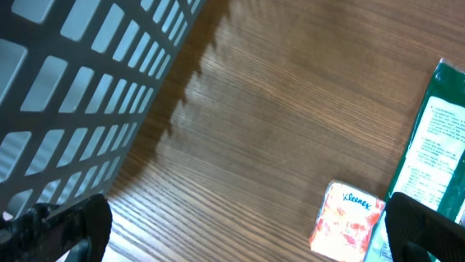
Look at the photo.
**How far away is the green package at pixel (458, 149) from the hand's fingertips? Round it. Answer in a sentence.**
The gap from the gripper tips to the green package at pixel (458, 149) is around 28 cm.

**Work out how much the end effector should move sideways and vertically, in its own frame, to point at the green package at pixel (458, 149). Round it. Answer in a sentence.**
Move the gripper 22 cm to the right and 8 cm down.

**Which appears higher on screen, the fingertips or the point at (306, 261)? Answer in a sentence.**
In the 2D image, the fingertips appear higher than the point at (306, 261).

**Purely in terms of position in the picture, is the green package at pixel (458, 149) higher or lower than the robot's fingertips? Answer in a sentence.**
The green package at pixel (458, 149) is higher in the picture.

